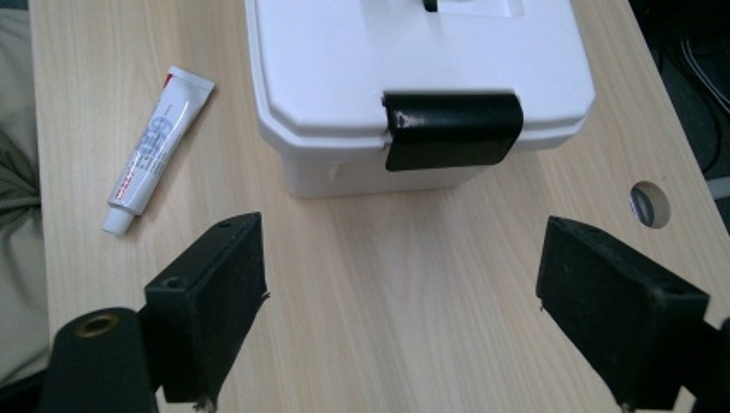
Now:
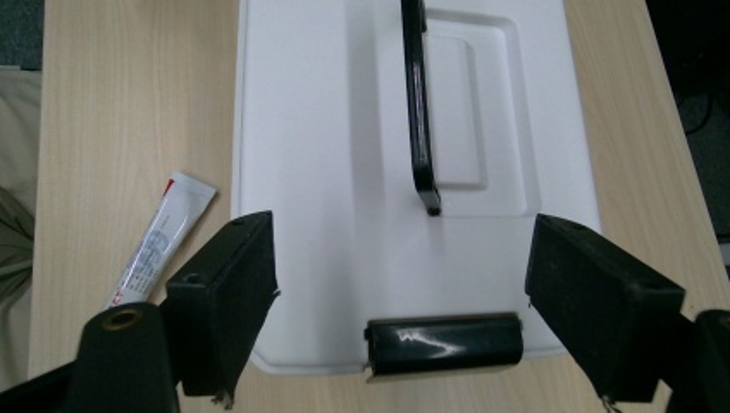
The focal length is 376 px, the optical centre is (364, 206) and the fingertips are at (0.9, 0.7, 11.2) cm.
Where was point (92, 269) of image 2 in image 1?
[99, 160]
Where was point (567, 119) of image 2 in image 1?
out of view
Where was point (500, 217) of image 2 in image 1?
[493, 17]
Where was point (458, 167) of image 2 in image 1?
out of view
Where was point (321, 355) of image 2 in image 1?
[344, 119]
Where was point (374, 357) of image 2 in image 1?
[392, 126]
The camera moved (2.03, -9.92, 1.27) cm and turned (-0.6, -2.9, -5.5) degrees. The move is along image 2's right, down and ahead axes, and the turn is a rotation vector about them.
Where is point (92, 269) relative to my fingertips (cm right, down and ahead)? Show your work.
Same point in image 1: (99, 160)
Lens distortion: small
With the camera's turn undone = (99, 160) rotated by (0.6, 2.9, 5.5) degrees = (132, 134)
Shift in y = 134 - 269 = -135 px
Pixels from centre = 134 - 206 = -72 px
Depth = (focal length * move down - pixels from centre * move ahead) / shift = (376 * (-9.92) - (-72) * 1.27) / (-135) = (-3729.92 - (-91.44)) / (-135) = -3638.48 / (-135) = 27.0 cm
Right of the camera: about -19.8 cm
Down from the camera: about 4.6 cm
From the fingertips = (right, down, depth) - fingertips = (-19.8, 4.6, 27.0) - (0.9, 0.7, 11.2) = (-20.7, 3.9, 15.8) cm
Would the fingertips close on that exact spot? no
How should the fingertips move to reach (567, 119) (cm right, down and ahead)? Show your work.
Same point in image 1: out of view, so can't triangulate
Depth: about 19.4 cm
Right of the camera = (x - centre x) * depth / focal length = (567 - 364) * 19.4 / 376 = 10.5 cm
Down from the camera = (y - centre y) * depth / focal length = (119 - 206) * 19.4 / 376 = -4.5 cm
From the fingertips = (right, down, depth) - fingertips = (10.5, -4.5, 19.4) - (0.9, 0.7, 11.2) = (9.6, -5.2, 8.2) cm
Would the fingertips close on that exact spot? no
